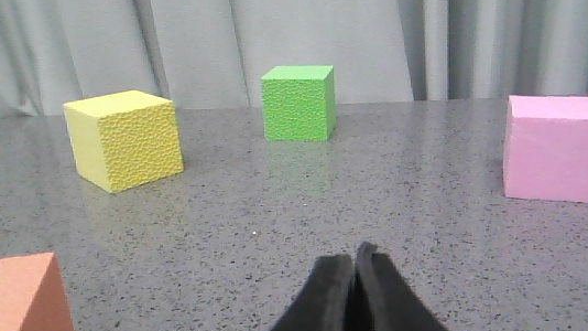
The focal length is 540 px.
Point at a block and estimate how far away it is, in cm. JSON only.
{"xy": [124, 139], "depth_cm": 40.2}
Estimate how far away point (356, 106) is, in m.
0.629
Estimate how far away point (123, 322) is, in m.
0.261
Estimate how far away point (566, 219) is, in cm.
34.9
